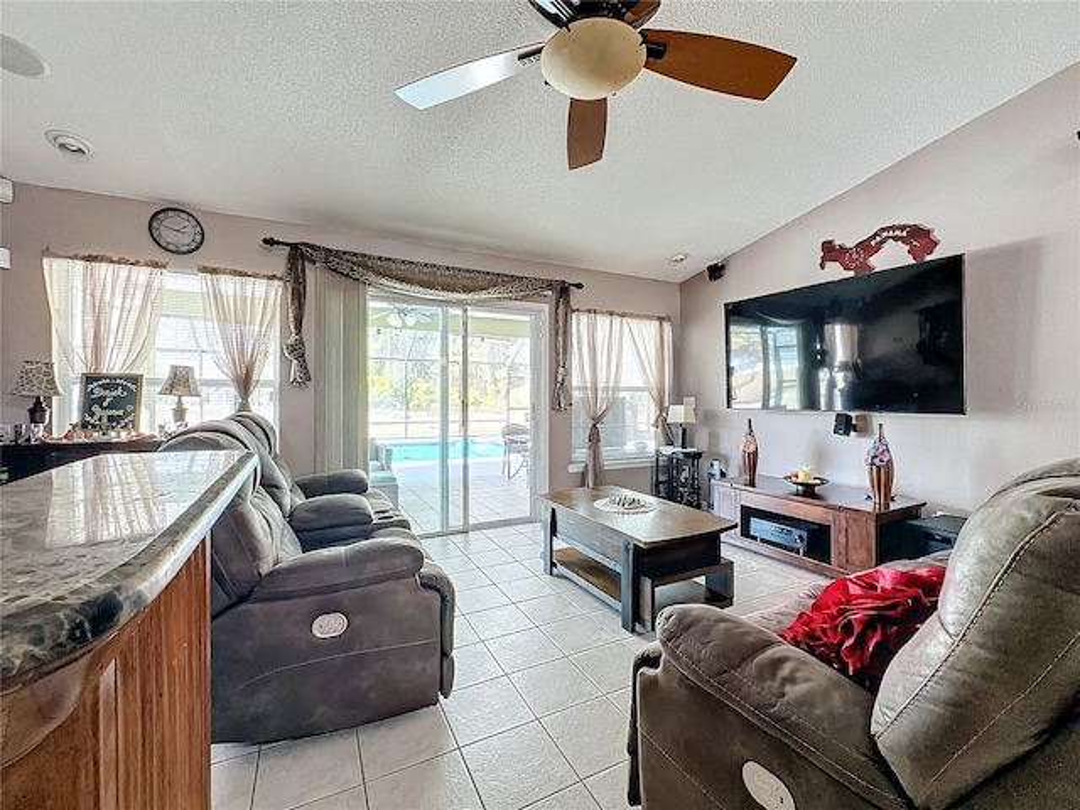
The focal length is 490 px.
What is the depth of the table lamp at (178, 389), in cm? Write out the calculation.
Endpoints: (194, 369), (172, 418)
Actual size: about 34.4 cm
Size in the image = sqrt((194 - 172)^2 + (418 - 369)^2) = 54 px
Distance from the camera = focal length * actual size / size in the image = 490 * 34.4 / 54 = 312.1 cm
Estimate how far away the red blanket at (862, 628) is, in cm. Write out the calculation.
Endpoints: (941, 565), (854, 682)
Actual size: about 34.1 cm
Size in the image = sqrt((941 - 854)^2 + (682 - 565)^2) = 146 px
Distance from the camera = focal length * actual size / size in the image = 490 * 34.1 / 146 = 114.4 cm
